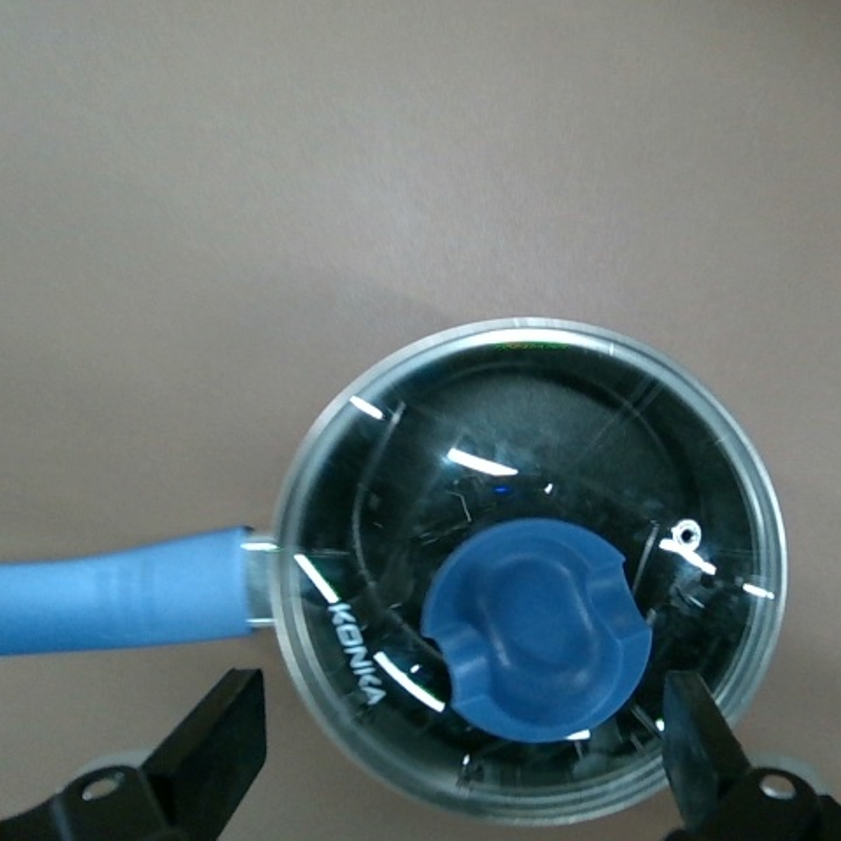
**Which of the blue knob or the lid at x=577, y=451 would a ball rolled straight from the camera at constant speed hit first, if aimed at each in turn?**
The blue knob.

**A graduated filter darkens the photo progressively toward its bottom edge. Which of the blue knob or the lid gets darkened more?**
The blue knob.

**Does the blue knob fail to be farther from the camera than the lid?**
Yes.

